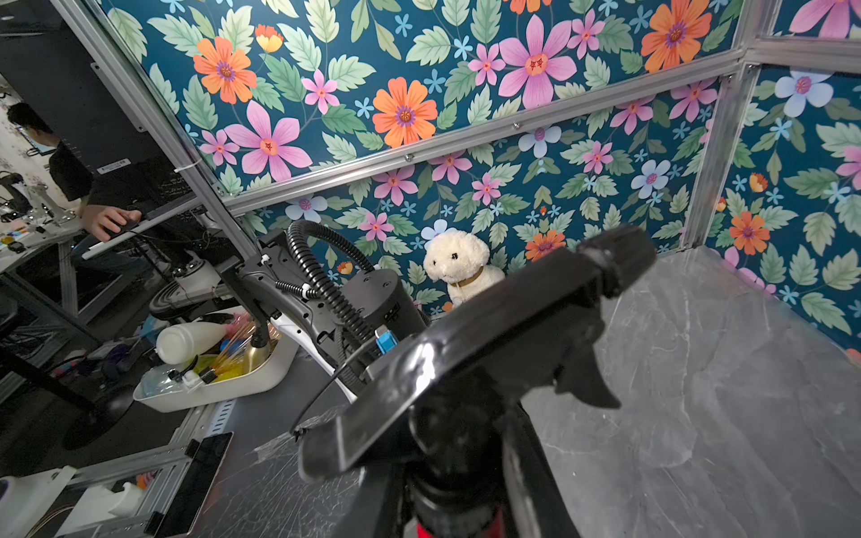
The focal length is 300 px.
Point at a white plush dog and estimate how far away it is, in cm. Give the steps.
Position in the image: (458, 253)
Opposite edges: (432, 279), (487, 247)
Size in pixels = sqrt((487 - 432)^2 + (279 - 247)^2) = 64 px
True size: about 14.1 cm
Depth = focal length * true size / size in pixels = 300 * 14.1 / 64 = 66.1 cm
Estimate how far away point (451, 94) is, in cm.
54.2
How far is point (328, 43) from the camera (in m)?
0.48
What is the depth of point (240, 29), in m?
0.46
